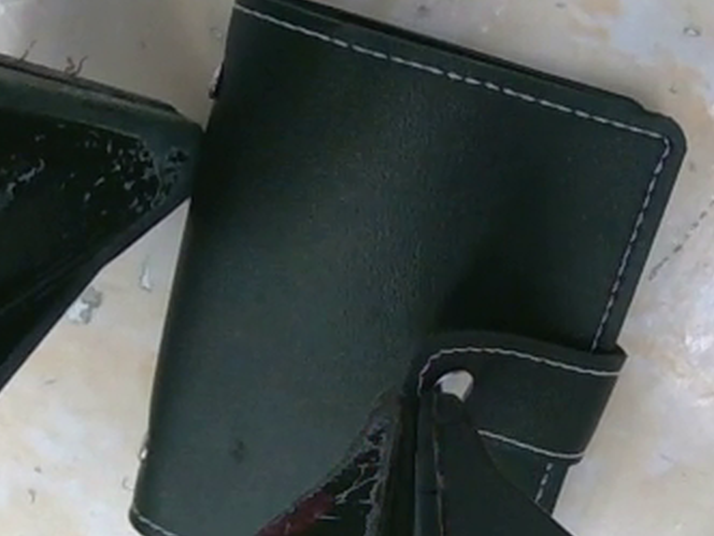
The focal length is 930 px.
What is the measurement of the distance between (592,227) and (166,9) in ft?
0.281

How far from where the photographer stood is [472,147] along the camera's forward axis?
6.18 inches

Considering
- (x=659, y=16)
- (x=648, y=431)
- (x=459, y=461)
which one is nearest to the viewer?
(x=459, y=461)

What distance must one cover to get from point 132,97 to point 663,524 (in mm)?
128

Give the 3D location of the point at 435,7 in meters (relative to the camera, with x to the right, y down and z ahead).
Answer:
(0.014, -0.045, 0.161)

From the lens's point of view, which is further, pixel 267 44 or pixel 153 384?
pixel 153 384

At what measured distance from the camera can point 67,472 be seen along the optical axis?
204 millimetres

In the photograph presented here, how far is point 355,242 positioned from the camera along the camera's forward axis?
16.6 cm

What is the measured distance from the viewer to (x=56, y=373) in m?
0.197

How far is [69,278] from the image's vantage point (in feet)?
0.502

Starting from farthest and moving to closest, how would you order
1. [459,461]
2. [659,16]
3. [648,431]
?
[648,431]
[659,16]
[459,461]

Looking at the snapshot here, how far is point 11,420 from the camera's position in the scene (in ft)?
0.666

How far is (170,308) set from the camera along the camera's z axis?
183 mm

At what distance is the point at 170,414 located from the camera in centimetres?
18.6

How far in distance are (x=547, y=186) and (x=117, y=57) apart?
83 mm

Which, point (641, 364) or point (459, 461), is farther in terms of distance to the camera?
point (641, 364)

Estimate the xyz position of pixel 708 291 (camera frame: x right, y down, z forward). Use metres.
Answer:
(0.064, 0.004, 0.164)

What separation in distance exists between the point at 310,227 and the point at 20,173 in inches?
1.97

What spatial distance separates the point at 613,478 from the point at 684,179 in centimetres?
6.0

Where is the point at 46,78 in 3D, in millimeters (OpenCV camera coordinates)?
(-46, -28, 145)

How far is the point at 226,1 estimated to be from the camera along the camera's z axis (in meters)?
0.169

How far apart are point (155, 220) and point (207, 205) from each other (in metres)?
0.010
